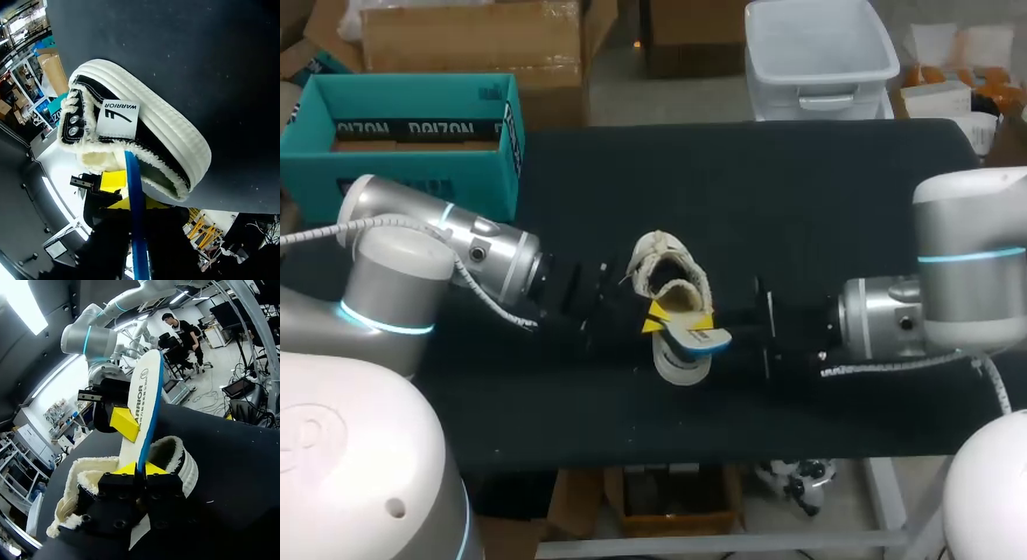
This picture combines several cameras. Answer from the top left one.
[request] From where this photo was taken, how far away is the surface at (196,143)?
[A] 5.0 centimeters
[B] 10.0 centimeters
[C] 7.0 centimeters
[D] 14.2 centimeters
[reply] [B] 10.0 centimeters
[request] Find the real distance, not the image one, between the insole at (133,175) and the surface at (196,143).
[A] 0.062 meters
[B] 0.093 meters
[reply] [A] 0.062 meters
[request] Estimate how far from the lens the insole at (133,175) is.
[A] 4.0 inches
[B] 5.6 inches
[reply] [A] 4.0 inches
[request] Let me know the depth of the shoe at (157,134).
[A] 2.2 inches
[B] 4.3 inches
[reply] [B] 4.3 inches
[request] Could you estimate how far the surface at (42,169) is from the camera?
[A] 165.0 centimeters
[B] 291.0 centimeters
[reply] [B] 291.0 centimeters
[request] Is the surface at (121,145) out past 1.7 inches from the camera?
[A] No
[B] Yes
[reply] [B] Yes
